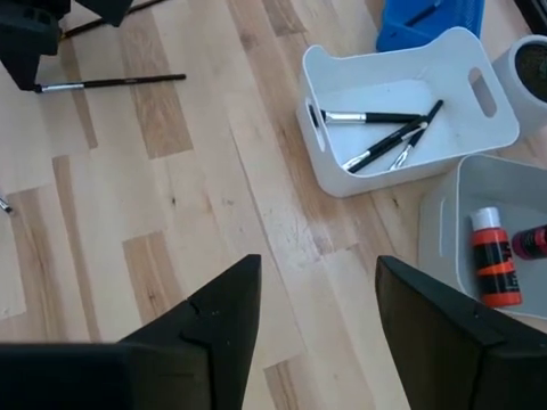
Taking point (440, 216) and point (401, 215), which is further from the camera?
point (401, 215)

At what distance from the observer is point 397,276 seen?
88mm

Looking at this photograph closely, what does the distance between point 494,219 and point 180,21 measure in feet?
1.34

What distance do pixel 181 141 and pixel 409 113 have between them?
26.2cm

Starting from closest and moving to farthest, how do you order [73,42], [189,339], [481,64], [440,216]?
[189,339] → [440,216] → [481,64] → [73,42]

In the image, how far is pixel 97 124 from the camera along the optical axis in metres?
0.38

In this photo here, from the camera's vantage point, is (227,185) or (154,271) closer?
(154,271)

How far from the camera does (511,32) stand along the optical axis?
49.6cm

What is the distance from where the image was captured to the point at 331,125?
16.16 inches

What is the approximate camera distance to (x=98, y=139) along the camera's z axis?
1.237ft

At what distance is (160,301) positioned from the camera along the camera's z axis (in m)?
0.34

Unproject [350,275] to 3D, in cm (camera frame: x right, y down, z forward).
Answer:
(7.8, 7.1, 37.0)

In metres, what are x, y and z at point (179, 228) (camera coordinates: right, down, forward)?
(-0.091, 0.023, 0.362)

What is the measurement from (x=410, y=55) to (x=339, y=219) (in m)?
0.20

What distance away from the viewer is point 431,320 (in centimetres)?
7.2

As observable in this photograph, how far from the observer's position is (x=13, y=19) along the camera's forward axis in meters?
0.26

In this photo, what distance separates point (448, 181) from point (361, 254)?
0.360 feet
